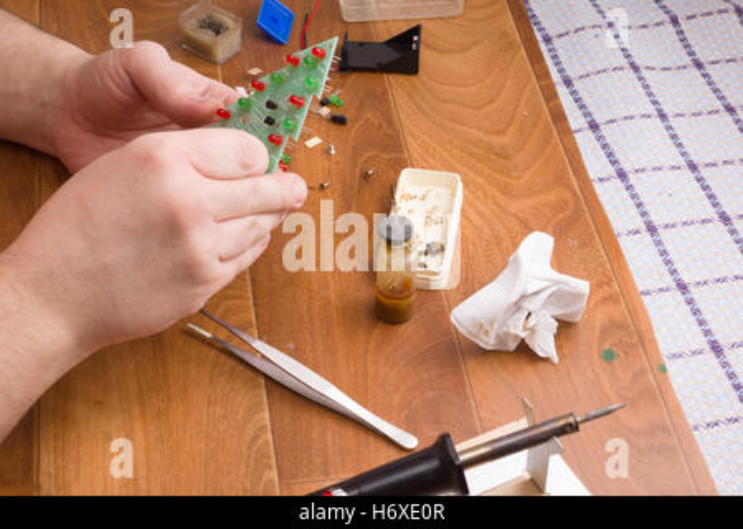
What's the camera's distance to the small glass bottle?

597mm

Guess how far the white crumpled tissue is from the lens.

591mm

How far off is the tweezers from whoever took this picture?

572mm

